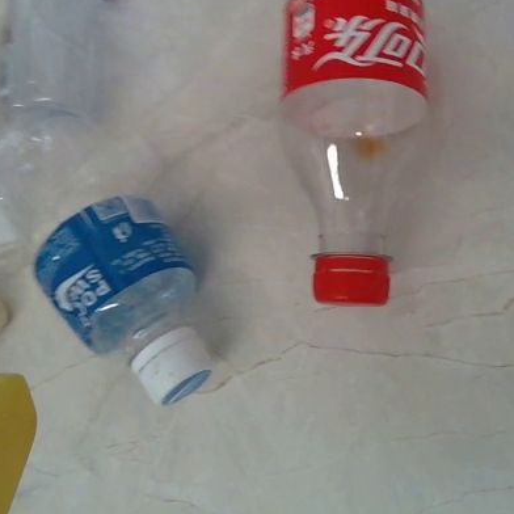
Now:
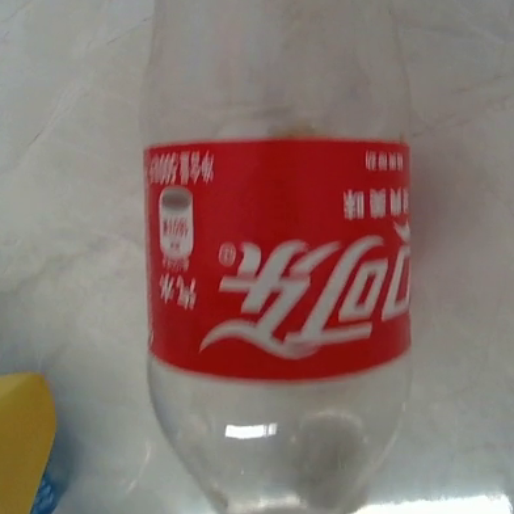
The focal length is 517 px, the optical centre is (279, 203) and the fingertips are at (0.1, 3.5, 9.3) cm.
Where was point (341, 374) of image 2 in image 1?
[386, 78]
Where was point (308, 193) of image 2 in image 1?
out of view
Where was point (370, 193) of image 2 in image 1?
[400, 4]
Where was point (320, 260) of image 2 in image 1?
[374, 25]
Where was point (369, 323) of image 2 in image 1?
[400, 61]
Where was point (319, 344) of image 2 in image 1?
[374, 61]
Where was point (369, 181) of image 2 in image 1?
out of view
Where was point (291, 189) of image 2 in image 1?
out of view
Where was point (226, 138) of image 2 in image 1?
out of view
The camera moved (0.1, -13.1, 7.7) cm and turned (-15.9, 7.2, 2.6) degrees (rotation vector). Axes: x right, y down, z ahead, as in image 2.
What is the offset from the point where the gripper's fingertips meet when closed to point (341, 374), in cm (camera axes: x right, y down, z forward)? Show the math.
Match in image 1: (386, 78)
Lens distortion: small
Without the rotation = (386, 78) rotated by (15.9, -7.2, -2.6) degrees = (318, -89)
Shift in y = -89 − 374 = -463 px
Pixels from centre = -89 − 203 = -292 px
Depth = (focal length × move down − pixels from centre × move ahead) / shift = (517 × (-13.1) − (-292) × 7.7) / (-463) = (-6772.7 − (-2248.4)) / (-463) = -4524.3 / (-463) = 9.8 cm
Right of the camera = (x − centre x) × depth / focal length = (341 − 279) × 9.8 / 517 = 1.2 cm
Down from the camera = (y − centre y) × depth / focal length = (374 − 203) × 9.8 / 517 = 3.2 cm
Offset = (right, down, depth) − fingertips = (1.2, 3.2, 9.8) − (0.1, 3.5, 9.3) = (1.1, -0.3, 0.5) cm
Between the fingers? maybe
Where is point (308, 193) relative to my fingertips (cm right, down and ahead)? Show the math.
Match in image 1: out of view, so can't triangulate
Depth by eye ≈ 9.4 cm
Right of the camera = (x − centre x) × depth / focal length = (308 − 279) × 9.4 / 517 = 0.5 cm
Down from the camera = (y − centre y) × depth / focal length = (193 − 203) × 9.4 / 517 = -0.2 cm
Offset = (right, down, depth) − fingertips = (0.5, -0.2, 9.4) − (0.1, 3.5, 9.3) = (0.4, -3.7, 0.1) cm
Between the fingers? no
